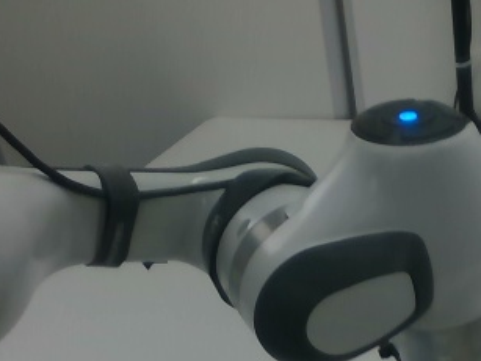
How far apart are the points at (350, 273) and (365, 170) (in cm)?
6.1
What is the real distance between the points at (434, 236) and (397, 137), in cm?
6.3
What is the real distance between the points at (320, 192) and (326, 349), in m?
0.093
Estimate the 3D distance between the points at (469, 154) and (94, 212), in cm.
23.0
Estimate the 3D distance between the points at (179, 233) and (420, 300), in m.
0.170
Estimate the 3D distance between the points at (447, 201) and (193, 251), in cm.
18.0
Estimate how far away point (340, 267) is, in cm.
54.2
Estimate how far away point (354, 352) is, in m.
0.568
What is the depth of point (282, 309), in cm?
54.9
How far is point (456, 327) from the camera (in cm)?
60.7
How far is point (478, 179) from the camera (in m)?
0.560
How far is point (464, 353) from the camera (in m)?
0.621
